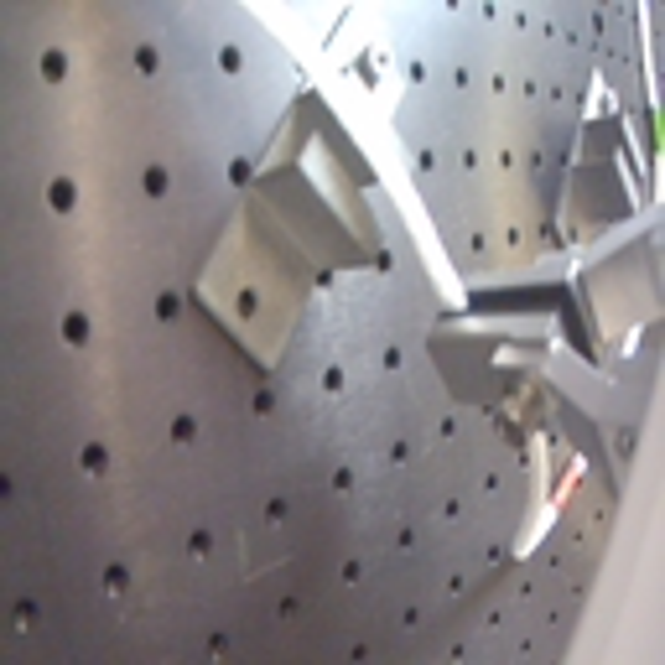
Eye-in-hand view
i need the depth for the spot at pixel column 558, row 231
23.8 centimeters.

Estimate the camera's range to the spot at pixel column 361, row 485.
17.2 centimeters.

Estimate the distance between the camera and the spot at pixel column 158, row 594.
13.2 centimeters.

For the log: distance between the spot at pixel column 579, row 470 and the spot at pixel column 496, row 142?
12.1 centimeters.

